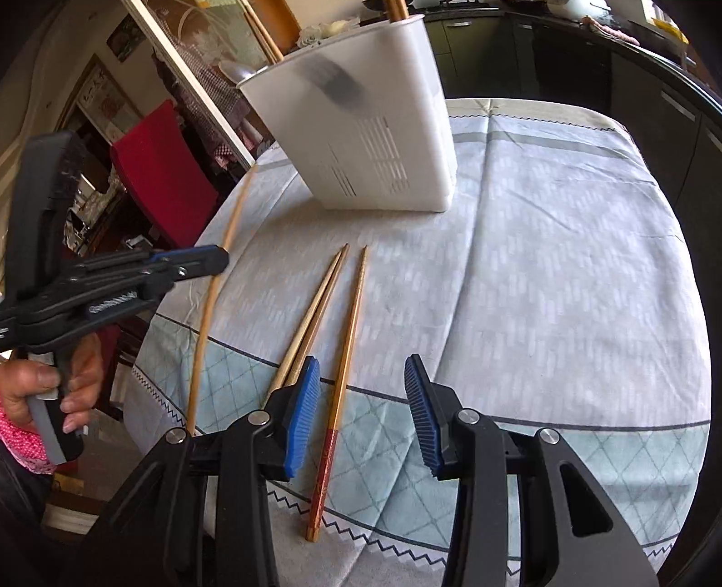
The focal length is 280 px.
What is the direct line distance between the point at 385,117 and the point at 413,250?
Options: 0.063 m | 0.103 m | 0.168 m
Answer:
0.103 m
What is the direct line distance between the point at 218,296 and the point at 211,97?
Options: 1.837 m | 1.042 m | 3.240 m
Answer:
1.042 m
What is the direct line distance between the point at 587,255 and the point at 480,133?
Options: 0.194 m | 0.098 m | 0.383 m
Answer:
0.194 m
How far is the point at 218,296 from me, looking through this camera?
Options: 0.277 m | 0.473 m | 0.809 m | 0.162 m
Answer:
0.277 m
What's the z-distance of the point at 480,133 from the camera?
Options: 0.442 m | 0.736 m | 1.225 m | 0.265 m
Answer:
0.265 m
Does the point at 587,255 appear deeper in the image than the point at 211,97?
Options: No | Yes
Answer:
No
